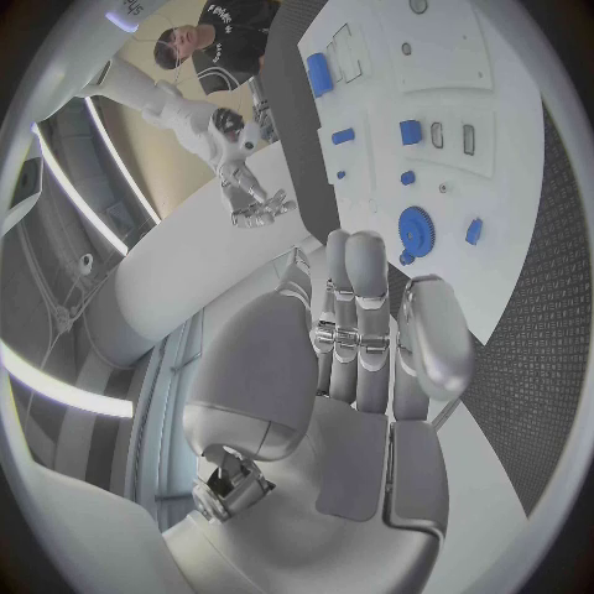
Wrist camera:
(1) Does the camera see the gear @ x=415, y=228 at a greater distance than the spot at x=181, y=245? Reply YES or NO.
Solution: NO
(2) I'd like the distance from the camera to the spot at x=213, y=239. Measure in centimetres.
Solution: 115.4 centimetres
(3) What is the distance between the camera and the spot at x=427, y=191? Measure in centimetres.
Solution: 16.0 centimetres
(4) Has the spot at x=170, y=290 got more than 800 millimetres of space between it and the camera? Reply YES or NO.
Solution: YES
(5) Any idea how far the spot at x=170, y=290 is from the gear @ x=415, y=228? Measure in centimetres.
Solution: 150.9 centimetres
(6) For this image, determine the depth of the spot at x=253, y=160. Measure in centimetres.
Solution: 108.1 centimetres
